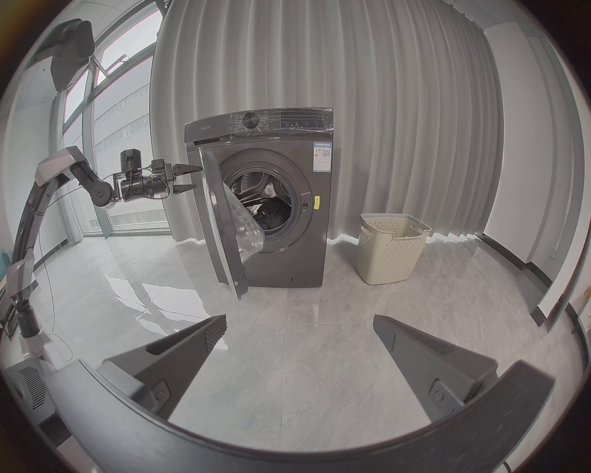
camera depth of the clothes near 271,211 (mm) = 825
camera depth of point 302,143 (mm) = 526
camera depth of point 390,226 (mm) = 943
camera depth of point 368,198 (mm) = 1156
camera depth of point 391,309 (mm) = 689
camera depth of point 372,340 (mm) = 560
